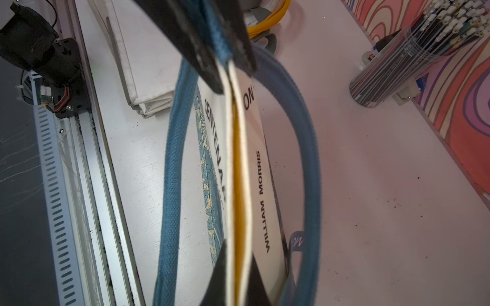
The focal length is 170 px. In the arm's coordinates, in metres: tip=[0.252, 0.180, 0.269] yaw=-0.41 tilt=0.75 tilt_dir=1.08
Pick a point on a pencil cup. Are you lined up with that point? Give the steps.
Pencil cup: at (399, 65)
Spot straight below the gripper: (238, 250)
Error right in the picture ≈ 0.304 m
Error up in the picture ≈ 0.254 m
Picture right, in the arm's axes = (cos(yaw), sin(yaw)) = (cos(-0.41), sin(-0.41)) = (0.917, -0.399)
Picture up, in the arm's axes = (-sin(yaw), cos(yaw)) = (0.399, 0.917)
Move = error right × picture right + error up × picture up = 0.304 × (0.917, -0.399) + 0.254 × (0.399, 0.917) = (0.380, 0.112) m
Goal = tip + move = (0.252, 0.180) + (0.380, 0.112) = (0.632, 0.292) m
Distance to move = √(0.380² + 0.112²) = 0.396 m
Lined up (within 0.02 m)? 0.396 ≥ 0.02, so no
